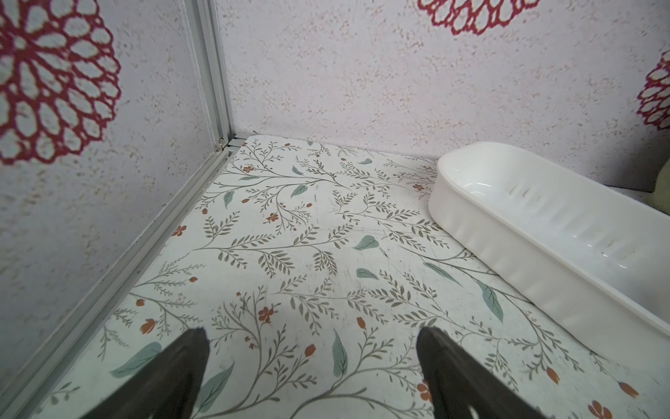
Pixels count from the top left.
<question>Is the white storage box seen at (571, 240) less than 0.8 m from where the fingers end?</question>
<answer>Yes</answer>
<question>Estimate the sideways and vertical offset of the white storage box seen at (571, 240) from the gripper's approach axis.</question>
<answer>Right 0.316 m; down 0.079 m</answer>
